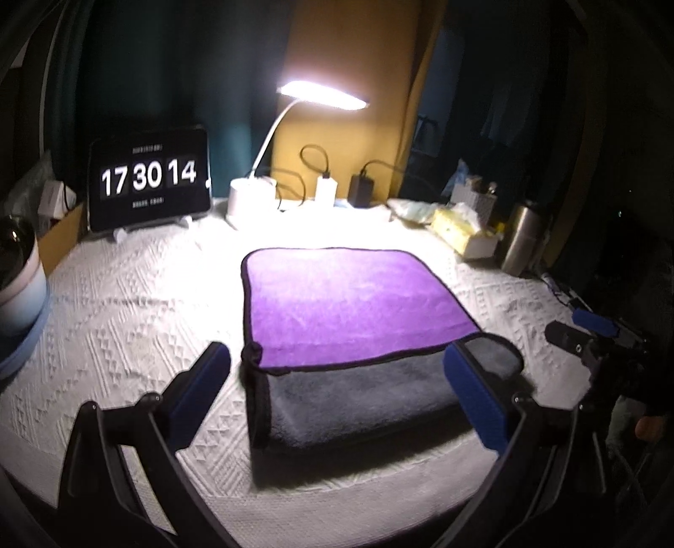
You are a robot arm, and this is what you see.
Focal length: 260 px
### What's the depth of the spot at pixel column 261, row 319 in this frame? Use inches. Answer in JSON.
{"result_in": 10.7}

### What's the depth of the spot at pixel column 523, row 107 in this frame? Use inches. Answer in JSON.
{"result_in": 45.8}

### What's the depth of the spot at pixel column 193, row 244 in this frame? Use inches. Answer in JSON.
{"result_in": 14.4}

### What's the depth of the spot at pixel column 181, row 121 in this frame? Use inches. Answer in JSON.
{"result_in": 15.2}

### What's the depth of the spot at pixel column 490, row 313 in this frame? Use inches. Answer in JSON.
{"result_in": 14.0}

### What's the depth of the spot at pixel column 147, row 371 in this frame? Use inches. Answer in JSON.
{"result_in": 7.2}

